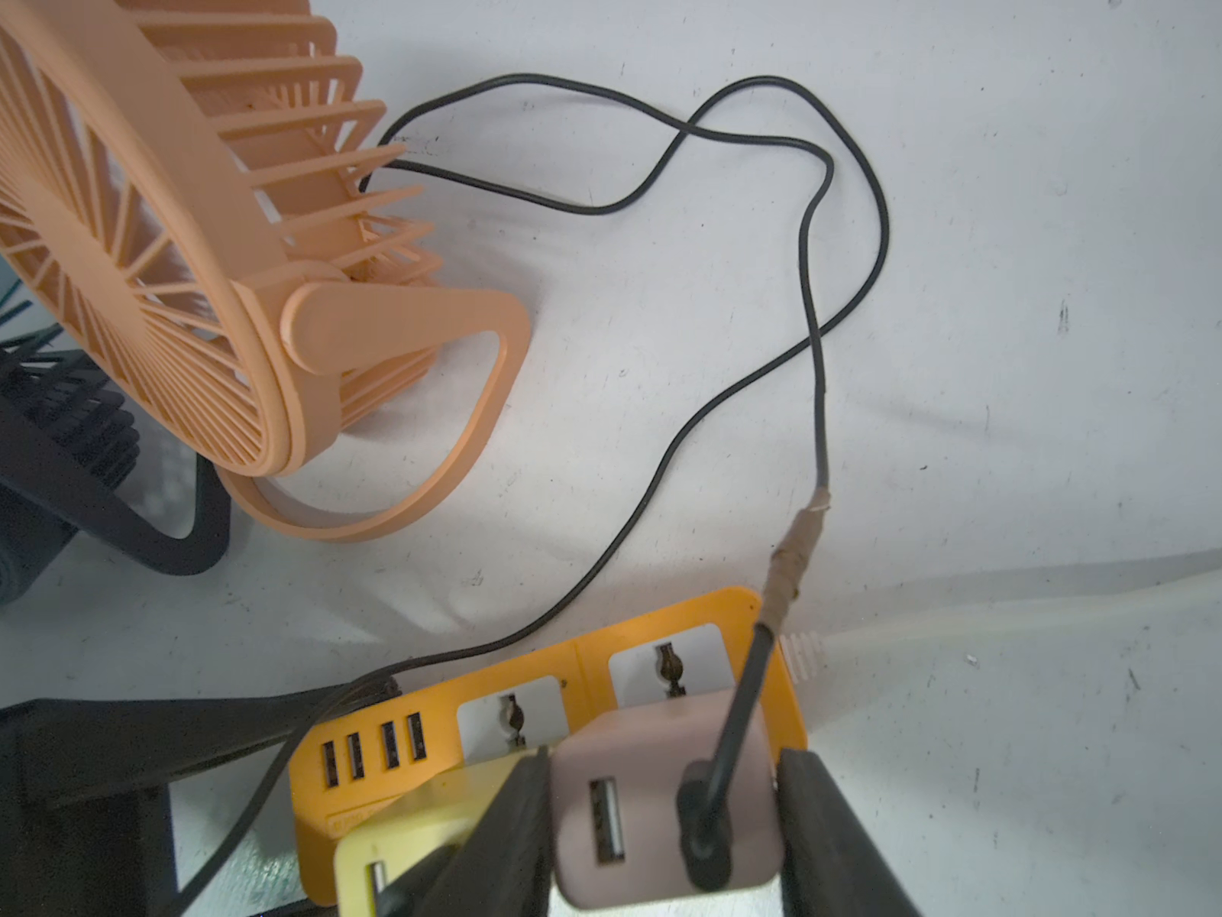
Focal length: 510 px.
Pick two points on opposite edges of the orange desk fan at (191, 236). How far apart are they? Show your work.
Physical span ≈ 11.9 cm
Opposite edges: (66, 328), (376, 101)
Apparent span = √((376 − 66)² + (328 − 101)²) = 384 px
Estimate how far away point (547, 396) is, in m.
0.210
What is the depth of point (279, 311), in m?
0.118
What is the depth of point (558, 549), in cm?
19.8
